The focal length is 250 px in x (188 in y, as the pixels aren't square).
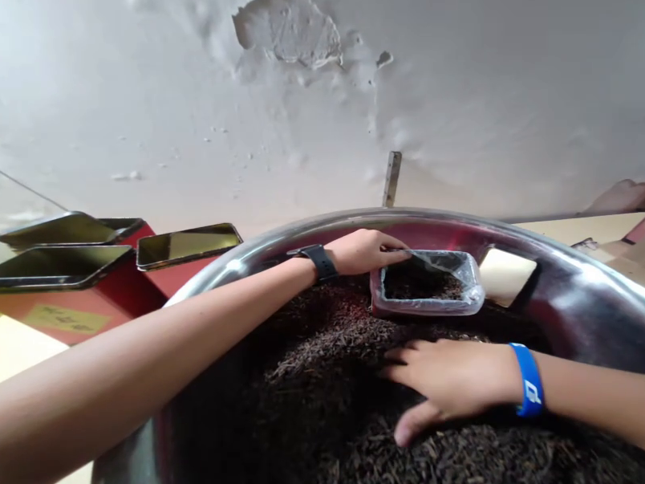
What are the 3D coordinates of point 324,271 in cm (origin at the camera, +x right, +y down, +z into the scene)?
(0.5, 4.2, 27.9)

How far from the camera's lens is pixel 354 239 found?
312 millimetres

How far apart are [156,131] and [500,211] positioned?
3.042 ft

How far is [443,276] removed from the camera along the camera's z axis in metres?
0.34

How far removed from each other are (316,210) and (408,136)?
0.32 m

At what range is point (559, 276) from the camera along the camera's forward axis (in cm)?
33.5

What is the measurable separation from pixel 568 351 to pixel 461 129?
621 millimetres

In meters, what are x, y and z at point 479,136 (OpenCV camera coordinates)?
(0.393, -0.354, 0.548)

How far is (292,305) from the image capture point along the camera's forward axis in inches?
17.63

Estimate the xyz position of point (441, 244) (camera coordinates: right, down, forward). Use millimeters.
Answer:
(248, 7, 484)

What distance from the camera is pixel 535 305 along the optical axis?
14.48 inches

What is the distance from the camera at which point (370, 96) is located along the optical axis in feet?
1.53

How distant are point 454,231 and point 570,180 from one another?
65.5 centimetres

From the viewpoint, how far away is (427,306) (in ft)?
0.94

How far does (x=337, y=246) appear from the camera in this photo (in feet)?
1.00

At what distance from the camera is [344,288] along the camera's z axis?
49.2 cm

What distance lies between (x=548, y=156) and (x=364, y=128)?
588 mm
